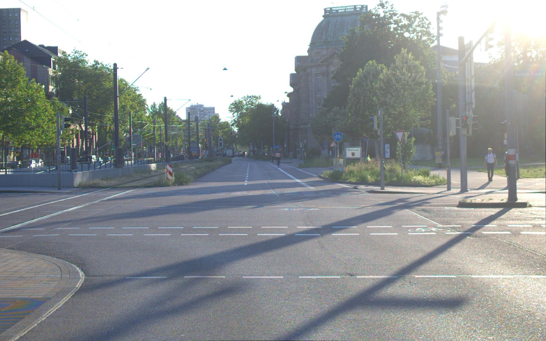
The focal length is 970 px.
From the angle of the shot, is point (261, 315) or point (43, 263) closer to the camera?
point (261, 315)

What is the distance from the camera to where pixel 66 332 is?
8308 mm

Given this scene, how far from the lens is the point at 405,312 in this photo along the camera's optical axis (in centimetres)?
943

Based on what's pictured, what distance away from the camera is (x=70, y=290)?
10.8m

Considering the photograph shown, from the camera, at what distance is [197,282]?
11.5 metres

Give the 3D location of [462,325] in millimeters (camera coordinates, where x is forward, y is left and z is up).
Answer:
(8804, -1730, -1424)

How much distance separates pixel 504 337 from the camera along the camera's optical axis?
26.6ft

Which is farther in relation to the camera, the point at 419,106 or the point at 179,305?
the point at 419,106

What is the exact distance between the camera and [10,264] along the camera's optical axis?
13333 mm

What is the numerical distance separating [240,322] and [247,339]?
2.93 feet

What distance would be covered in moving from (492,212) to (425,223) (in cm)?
447

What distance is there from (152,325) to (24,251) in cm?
716

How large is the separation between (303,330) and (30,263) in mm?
6090

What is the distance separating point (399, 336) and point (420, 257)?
6.25 m

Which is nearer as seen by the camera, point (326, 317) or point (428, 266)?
point (326, 317)

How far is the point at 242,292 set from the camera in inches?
420

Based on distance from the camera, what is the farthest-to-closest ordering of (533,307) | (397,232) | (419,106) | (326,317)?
1. (419,106)
2. (397,232)
3. (533,307)
4. (326,317)

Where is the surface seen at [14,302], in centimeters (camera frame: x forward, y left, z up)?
(990, 261, -137)

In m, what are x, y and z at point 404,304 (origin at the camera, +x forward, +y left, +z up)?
(9.95, -1.36, -1.40)

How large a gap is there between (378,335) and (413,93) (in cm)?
4760

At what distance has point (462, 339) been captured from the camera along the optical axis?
813 cm

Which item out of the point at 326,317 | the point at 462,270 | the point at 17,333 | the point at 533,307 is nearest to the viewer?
the point at 17,333

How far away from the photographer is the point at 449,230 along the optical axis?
19009mm
